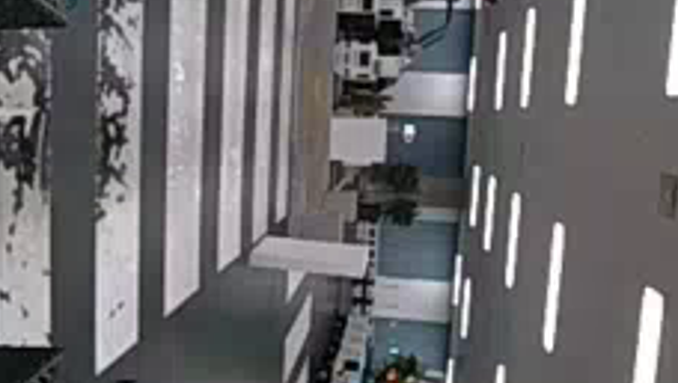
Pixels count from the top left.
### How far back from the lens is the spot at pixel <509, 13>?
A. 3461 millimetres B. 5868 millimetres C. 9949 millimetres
C.

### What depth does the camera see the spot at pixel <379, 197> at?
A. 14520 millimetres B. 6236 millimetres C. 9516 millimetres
A.

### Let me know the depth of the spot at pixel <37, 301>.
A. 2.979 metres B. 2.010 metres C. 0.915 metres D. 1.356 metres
B.

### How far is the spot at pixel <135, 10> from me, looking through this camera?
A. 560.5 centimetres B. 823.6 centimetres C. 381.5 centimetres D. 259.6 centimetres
D.

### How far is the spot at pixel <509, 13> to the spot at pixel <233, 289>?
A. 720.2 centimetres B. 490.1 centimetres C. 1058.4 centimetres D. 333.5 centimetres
A.

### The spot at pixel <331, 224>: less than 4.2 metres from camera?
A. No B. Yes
A.

